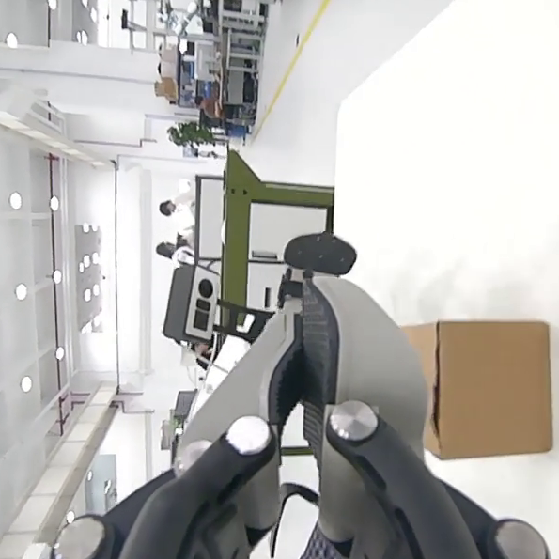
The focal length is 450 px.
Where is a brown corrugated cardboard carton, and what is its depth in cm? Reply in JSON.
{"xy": [486, 371], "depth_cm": 27.4}
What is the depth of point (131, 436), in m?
6.095
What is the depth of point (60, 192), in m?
6.547
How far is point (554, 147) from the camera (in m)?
0.273
